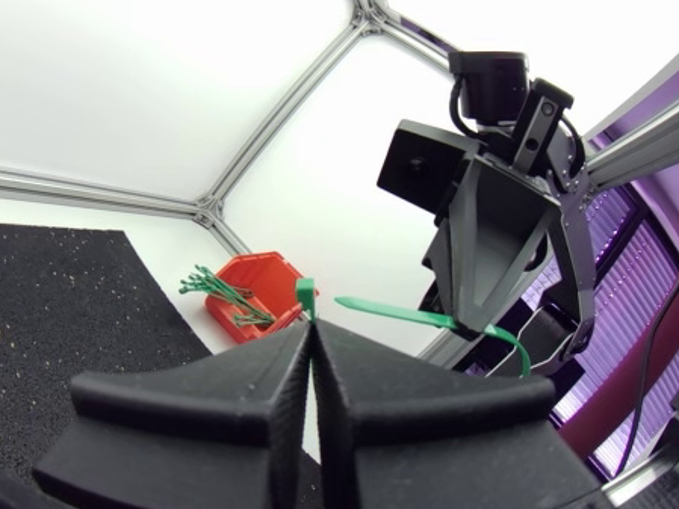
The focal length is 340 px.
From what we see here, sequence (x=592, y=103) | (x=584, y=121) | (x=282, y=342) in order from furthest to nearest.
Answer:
1. (x=584, y=121)
2. (x=592, y=103)
3. (x=282, y=342)

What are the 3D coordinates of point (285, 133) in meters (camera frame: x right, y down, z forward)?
(-0.147, -0.332, 0.893)

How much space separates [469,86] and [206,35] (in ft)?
1.85

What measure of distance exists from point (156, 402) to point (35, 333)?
1.327 ft

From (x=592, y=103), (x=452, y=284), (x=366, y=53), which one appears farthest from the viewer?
(x=366, y=53)

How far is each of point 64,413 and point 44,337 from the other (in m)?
0.10

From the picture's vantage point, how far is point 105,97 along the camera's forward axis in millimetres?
453

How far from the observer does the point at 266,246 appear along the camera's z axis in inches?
35.94

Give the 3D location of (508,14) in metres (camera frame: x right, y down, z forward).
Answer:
(0.331, -0.440, 0.468)

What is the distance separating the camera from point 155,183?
2.380 feet

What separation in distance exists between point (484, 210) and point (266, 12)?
69.7 cm

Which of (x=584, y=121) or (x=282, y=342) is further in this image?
(x=584, y=121)

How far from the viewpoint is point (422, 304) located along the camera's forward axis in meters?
0.23

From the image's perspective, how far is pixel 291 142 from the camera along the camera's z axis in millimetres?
889

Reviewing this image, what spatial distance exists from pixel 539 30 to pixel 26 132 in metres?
0.91

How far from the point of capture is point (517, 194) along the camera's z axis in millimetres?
143

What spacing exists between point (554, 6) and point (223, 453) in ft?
2.15

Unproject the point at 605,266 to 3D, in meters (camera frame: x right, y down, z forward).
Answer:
(1.991, 0.121, 1.992)

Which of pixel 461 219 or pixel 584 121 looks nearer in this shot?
pixel 461 219

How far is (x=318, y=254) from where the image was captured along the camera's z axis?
2.879 ft

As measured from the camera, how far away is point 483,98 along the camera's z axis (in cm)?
20.2

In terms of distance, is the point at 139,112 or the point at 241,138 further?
the point at 241,138

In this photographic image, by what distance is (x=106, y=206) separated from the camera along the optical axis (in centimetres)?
58.7
